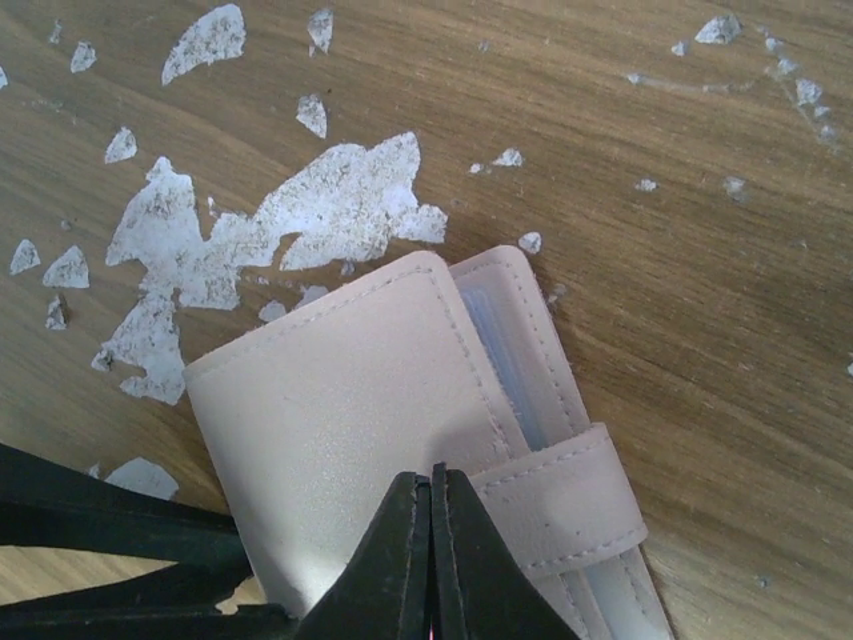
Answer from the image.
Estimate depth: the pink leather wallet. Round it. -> 11 centimeters
